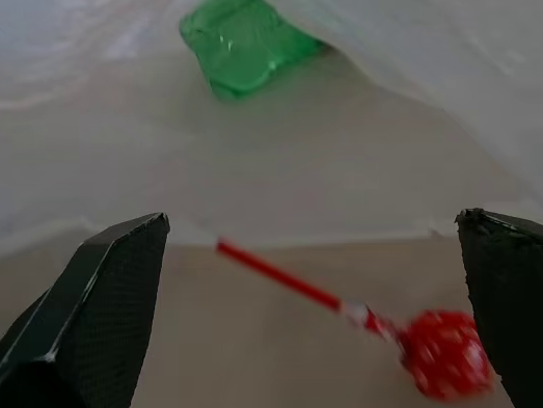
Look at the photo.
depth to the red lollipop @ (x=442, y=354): 12.0 cm
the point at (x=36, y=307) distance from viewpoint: 6.2 cm
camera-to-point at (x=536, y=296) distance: 7.2 cm
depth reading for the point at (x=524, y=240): 7.4 cm
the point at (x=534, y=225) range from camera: 7.9 cm
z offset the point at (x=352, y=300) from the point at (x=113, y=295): 6.9 cm
